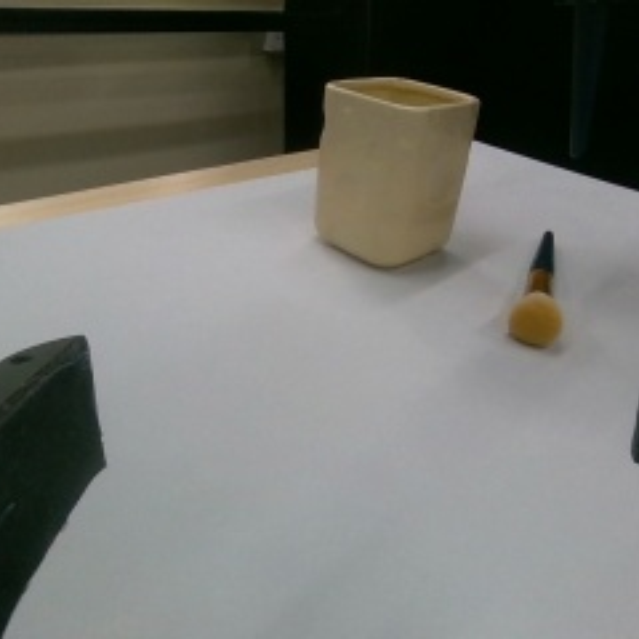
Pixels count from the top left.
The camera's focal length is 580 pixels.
### Hey, how wide's the cup at column 400, row 123?
The breadth of the cup at column 400, row 123 is about 9.4 cm.

### Range to the cup at column 400, row 123?
The distance between the lens and the cup at column 400, row 123 is 33.8 cm.

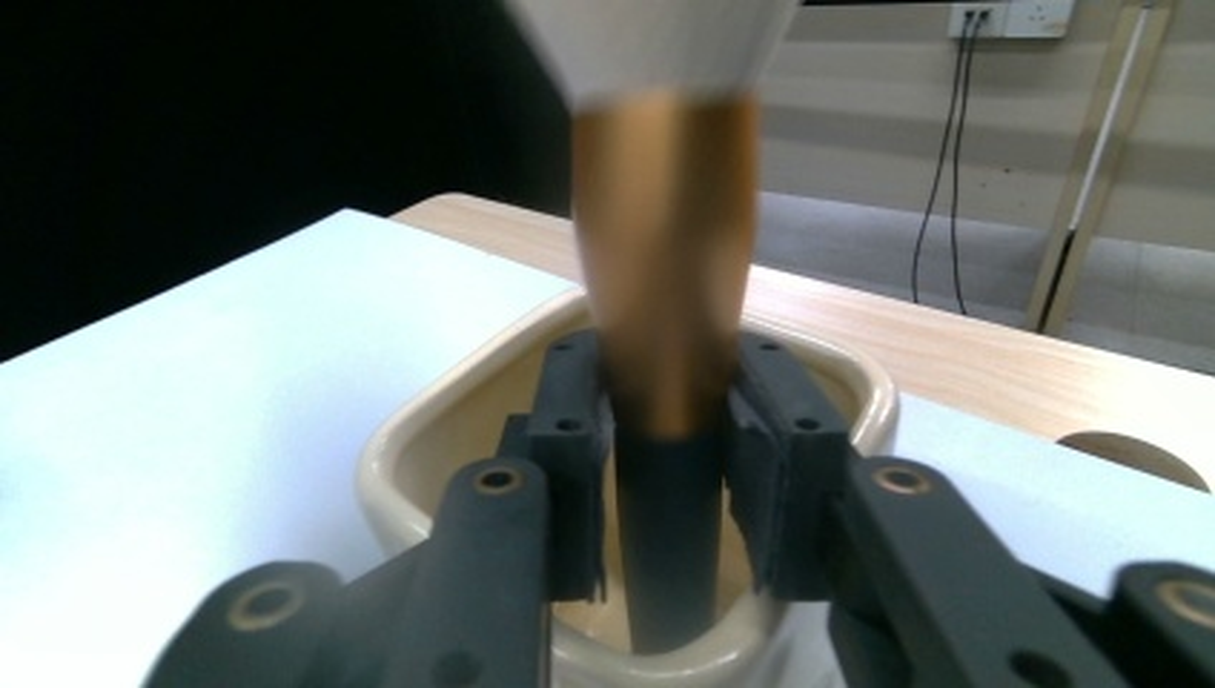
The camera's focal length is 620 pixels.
### Hey, how wide's the gold ferrule at column 663, row 147?
The breadth of the gold ferrule at column 663, row 147 is about 2.2 cm.

### Range to the gold ferrule at column 663, row 147?
The distance between the lens and the gold ferrule at column 663, row 147 is 7.2 cm.

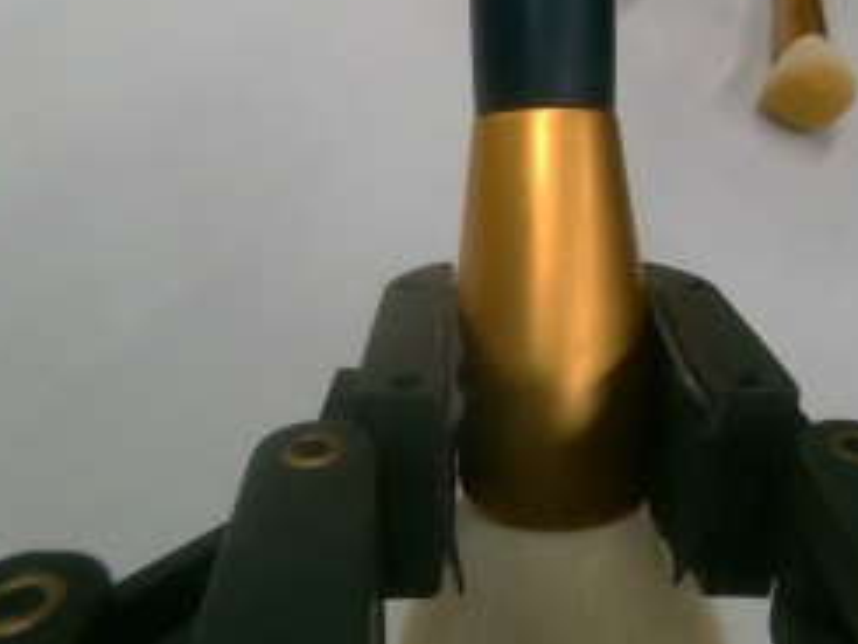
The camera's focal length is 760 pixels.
### Range to the brush at column 562, row 551?
The distance between the lens and the brush at column 562, row 551 is 7.6 cm.

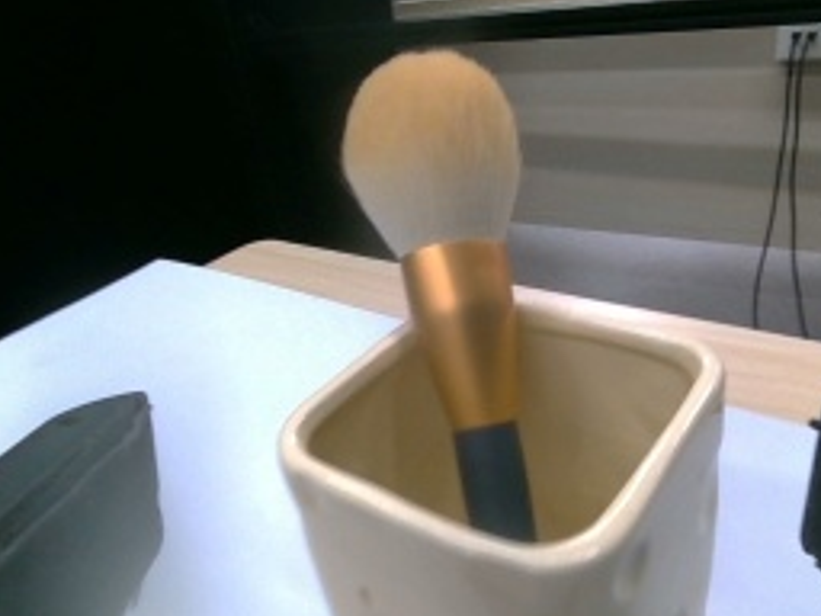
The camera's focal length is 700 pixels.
### Range to the gold ferrule at column 457, row 271?
The distance between the lens and the gold ferrule at column 457, row 271 is 16.7 cm.

